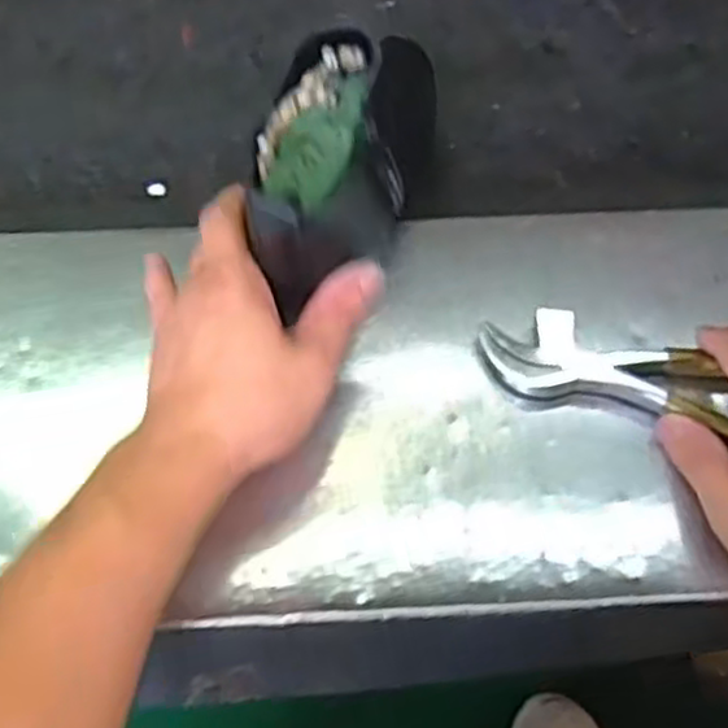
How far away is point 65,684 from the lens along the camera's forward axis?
0.313 m

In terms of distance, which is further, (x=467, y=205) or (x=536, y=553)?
(x=467, y=205)

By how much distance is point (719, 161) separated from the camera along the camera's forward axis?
625 mm

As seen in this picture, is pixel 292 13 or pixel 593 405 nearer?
pixel 593 405

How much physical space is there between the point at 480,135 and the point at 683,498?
28.9cm

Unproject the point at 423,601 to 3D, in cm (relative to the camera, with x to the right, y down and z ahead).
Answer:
(2.5, 10.2, 40.5)

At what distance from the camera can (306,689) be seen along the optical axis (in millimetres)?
421

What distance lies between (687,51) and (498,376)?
1.204ft

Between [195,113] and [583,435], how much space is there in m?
0.350

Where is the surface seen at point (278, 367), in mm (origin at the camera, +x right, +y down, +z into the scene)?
(-38, 1, 391)

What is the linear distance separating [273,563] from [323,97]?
0.212 m

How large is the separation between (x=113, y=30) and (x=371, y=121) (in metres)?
0.353

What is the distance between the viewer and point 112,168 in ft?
1.914

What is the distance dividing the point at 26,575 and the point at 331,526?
14.9 cm

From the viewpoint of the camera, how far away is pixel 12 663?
11.97 inches

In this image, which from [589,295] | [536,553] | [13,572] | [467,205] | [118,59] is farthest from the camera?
[118,59]

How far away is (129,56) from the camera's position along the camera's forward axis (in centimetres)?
64.2

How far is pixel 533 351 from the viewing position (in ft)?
1.512

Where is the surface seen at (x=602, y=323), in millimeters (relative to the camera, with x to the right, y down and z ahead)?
(126, -22, 482)

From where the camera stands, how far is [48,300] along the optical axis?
1.560 ft

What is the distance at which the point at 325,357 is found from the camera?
40.3 centimetres

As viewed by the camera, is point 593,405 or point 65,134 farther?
point 65,134

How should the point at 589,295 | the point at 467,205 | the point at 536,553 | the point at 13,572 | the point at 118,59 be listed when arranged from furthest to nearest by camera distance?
the point at 118,59 > the point at 467,205 > the point at 589,295 > the point at 536,553 > the point at 13,572
